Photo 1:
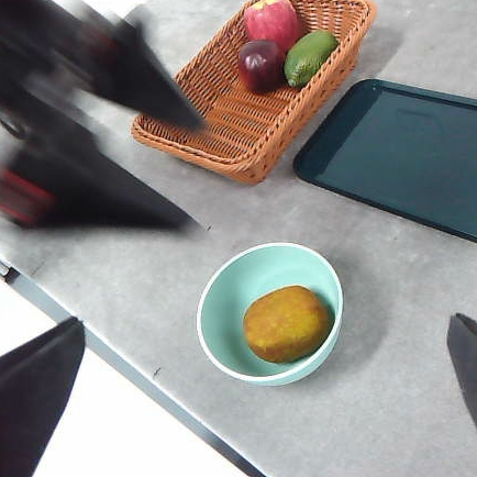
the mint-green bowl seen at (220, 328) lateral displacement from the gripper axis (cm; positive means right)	-3.9
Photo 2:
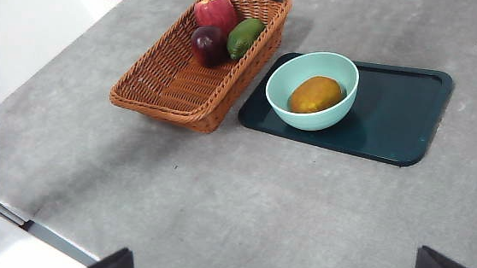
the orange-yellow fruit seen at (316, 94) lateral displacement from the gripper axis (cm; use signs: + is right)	+5.3
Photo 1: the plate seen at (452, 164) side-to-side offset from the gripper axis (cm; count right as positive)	+18.2
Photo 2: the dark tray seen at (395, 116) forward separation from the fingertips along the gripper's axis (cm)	38.0
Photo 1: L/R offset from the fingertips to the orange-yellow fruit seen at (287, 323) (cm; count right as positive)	+1.6
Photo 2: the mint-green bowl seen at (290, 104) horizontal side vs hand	right
